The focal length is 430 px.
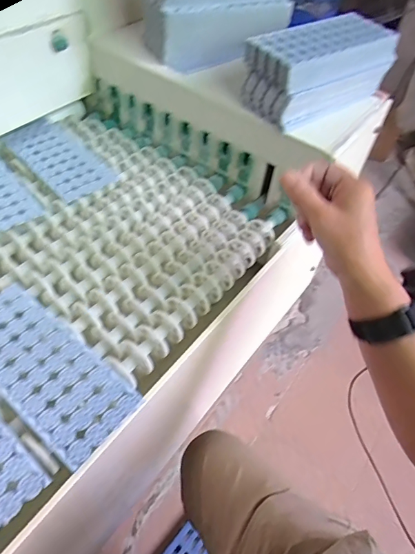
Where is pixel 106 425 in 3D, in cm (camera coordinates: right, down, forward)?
(-8.6, 12.5, 36.2)

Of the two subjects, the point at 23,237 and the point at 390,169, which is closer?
the point at 23,237

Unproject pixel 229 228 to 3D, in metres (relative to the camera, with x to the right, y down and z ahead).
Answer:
(0.028, -0.062, 0.546)

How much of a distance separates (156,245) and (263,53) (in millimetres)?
252

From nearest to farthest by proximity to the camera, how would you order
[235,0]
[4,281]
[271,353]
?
[4,281] < [235,0] < [271,353]

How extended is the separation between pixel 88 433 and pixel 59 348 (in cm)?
8.8

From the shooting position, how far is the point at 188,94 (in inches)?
22.54

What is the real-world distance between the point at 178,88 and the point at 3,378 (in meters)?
0.423

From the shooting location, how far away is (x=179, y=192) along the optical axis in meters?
0.582

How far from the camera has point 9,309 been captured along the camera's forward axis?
16.71 inches

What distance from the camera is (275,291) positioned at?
2.147 ft

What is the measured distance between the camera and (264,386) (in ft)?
4.498

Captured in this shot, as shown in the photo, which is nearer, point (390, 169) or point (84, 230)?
point (84, 230)

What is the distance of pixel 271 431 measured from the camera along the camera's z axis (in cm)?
135.0

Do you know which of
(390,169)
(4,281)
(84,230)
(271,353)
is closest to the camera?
(4,281)

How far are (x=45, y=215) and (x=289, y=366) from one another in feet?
3.749

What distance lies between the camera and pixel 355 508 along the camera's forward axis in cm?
129.7

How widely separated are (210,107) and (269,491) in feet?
1.689

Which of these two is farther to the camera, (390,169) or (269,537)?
(390,169)

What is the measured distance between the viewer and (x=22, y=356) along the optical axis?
1.287 feet

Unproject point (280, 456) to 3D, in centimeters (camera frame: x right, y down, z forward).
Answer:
(22.7, 56.0, 133.6)

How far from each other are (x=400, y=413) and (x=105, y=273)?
0.335 meters

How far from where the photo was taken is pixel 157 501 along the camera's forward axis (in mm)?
1138
